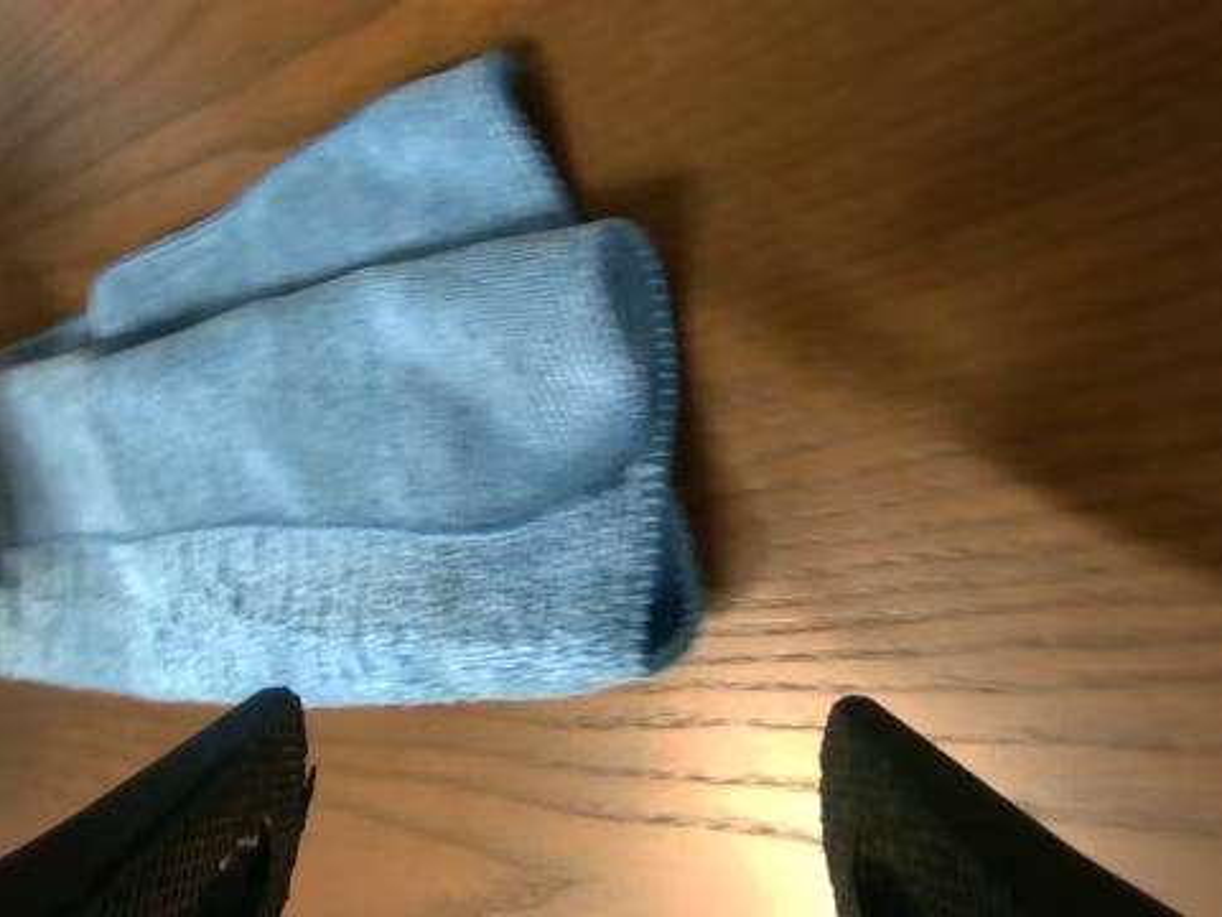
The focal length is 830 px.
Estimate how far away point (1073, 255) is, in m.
0.118
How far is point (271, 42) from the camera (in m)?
0.209
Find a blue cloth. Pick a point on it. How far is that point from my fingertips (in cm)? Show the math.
Where the fingertips would meet: pixel (558, 758), depth ≈ 9.5 cm
Blue cloth: pixel (309, 475), depth ≈ 19.6 cm
Ahead = object depth − fingertip depth = 19.6 − 9.5 = 10.1 cm
Right of the fingertips ≈ -5.9 cm
Down from the fingertips ≈ -3.0 cm
Total distance = √(ahead² + right² + down²) = √(10.1² + (-5.9)² + (-3.0)²) = 12.1 cm
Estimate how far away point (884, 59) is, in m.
0.129
